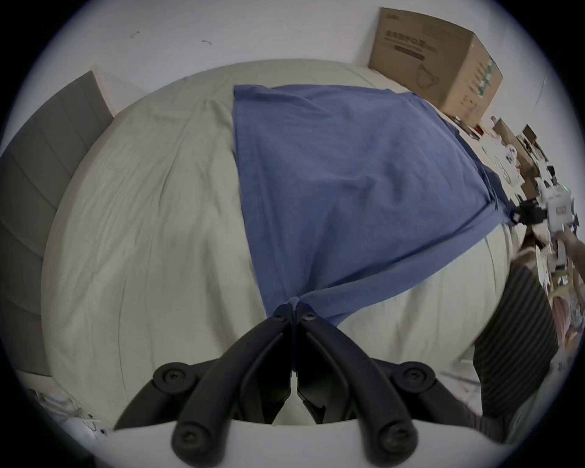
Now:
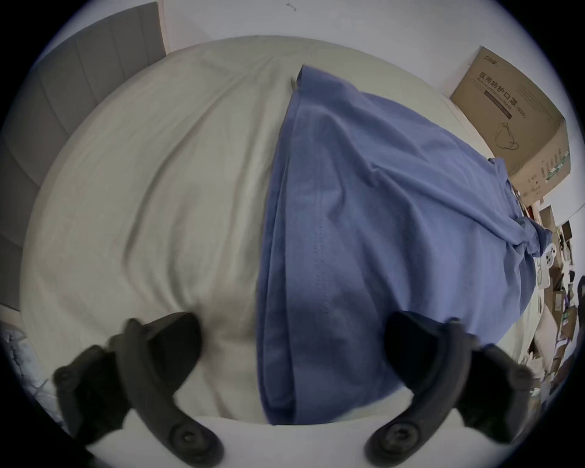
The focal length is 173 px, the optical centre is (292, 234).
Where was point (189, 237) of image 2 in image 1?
[195, 201]
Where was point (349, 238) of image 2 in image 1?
[274, 171]
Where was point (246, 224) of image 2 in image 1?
[222, 185]
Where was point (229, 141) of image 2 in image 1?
[201, 155]
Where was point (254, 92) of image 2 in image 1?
[204, 124]
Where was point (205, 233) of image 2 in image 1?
[203, 196]
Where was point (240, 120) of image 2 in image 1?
[203, 143]
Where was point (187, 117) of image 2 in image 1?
[168, 152]
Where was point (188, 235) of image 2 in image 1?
[194, 200]
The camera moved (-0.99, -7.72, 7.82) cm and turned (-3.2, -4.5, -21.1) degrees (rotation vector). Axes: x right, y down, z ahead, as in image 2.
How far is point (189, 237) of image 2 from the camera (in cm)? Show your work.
Same point in image 1: (195, 201)
Lens distortion: too large to triangulate
Depth by eye ≈ 8.6 cm
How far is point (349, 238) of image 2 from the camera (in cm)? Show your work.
Same point in image 1: (274, 171)
Lens distortion: small
Corrected for the turn = (274, 171) rotated by (3.2, 4.5, 21.1) degrees = (313, 160)
Disparity in y = 160 − 238 = -78 px
Pixels from centre = 160 − 234 = -74 px
Depth = (focal length × move down − pixels from centre × move ahead) ÷ disparity = (173 × (-7.72) − (-74) × 7.82) ÷ (-78) = (-1335.56 − (-578.68)) ÷ (-78) = -756.88 ÷ (-78) = 9.7 cm
